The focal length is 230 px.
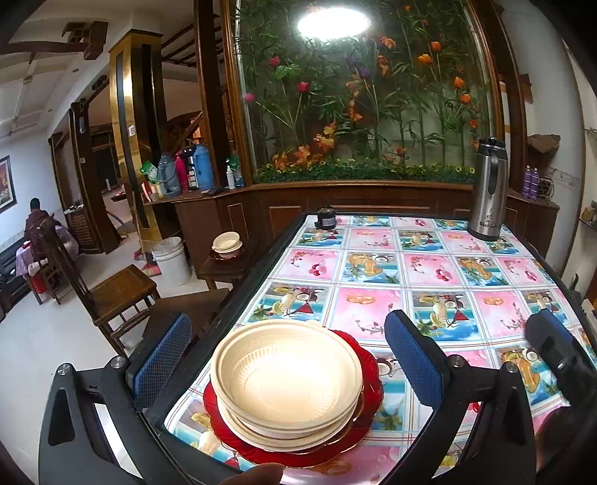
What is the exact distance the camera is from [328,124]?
50.86 inches

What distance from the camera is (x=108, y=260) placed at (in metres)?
2.59

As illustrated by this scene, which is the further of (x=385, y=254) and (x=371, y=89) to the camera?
(x=371, y=89)

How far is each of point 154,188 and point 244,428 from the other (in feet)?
6.57

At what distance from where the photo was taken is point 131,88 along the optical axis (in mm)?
1353

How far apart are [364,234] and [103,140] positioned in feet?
17.35

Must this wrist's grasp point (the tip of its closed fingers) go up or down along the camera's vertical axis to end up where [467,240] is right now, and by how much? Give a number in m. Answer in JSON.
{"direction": "up", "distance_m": 0.046}

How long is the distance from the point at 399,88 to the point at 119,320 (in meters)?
2.42

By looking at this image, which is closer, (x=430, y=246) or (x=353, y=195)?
(x=430, y=246)

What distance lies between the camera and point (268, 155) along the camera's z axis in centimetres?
152.5

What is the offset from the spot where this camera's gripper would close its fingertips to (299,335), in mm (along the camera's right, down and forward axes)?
(15, 71, 123)

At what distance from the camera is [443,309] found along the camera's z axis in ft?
1.10

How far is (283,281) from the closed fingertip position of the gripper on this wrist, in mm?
366

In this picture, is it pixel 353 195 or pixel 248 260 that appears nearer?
pixel 248 260

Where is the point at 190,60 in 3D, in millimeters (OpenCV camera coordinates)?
(-1747, -3330, 2892)

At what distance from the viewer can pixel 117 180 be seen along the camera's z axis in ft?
13.83

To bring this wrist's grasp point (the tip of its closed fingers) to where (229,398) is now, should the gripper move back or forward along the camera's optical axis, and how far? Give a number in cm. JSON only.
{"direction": "forward", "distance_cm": 2.1}

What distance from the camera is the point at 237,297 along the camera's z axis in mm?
451

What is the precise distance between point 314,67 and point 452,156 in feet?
3.47

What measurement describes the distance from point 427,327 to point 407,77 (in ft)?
4.70

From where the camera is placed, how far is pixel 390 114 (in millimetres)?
1157

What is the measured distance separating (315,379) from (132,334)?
1644mm

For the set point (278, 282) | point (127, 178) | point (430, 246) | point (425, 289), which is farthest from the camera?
point (127, 178)

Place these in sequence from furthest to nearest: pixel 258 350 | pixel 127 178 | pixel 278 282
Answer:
1. pixel 127 178
2. pixel 278 282
3. pixel 258 350

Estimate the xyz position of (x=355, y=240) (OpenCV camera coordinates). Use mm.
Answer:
(189, -11, 621)

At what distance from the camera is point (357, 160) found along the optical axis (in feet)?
4.48

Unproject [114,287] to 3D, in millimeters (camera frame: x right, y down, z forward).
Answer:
(-974, 245, 1020)
